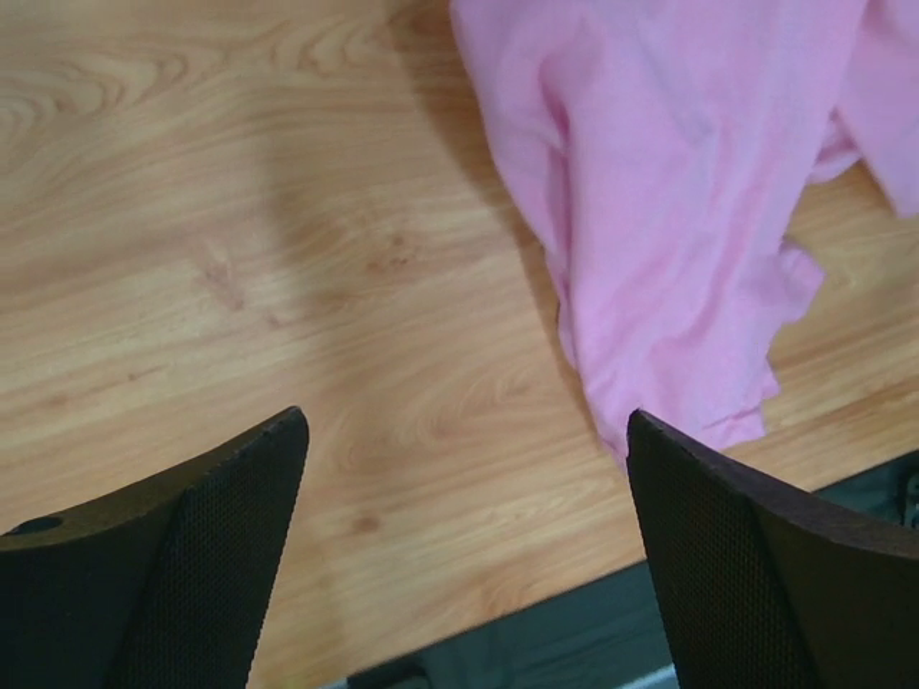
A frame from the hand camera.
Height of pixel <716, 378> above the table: 2.3 cm
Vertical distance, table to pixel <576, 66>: 5.5 cm
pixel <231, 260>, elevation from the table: 0.0 cm
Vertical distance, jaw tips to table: 16.8 cm
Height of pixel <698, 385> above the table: 2.4 cm
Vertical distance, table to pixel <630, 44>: 6.0 cm
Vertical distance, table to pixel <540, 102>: 5.0 cm
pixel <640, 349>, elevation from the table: 3.0 cm
